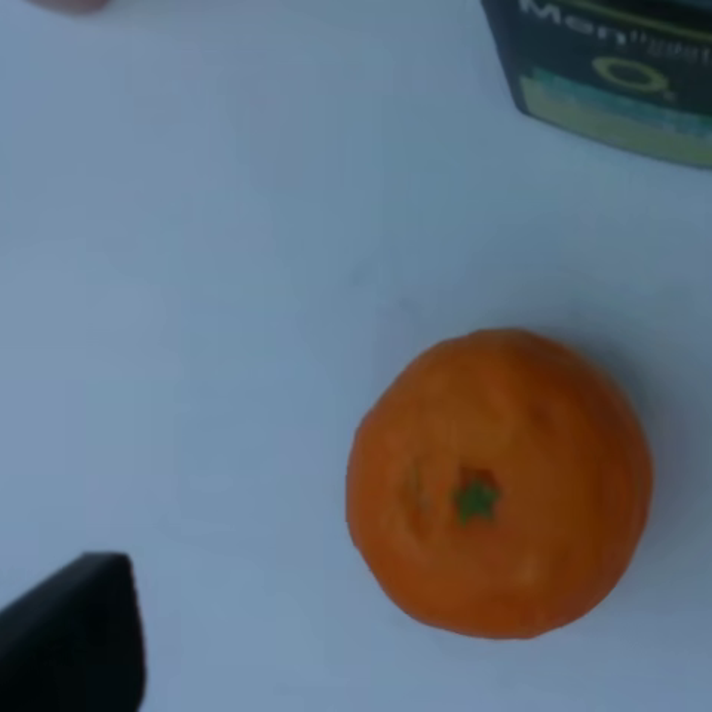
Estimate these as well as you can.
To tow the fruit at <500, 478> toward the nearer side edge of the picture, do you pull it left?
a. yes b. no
b.
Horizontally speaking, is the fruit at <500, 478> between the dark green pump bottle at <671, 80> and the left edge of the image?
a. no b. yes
b.
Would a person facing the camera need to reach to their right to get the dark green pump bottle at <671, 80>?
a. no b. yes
a.
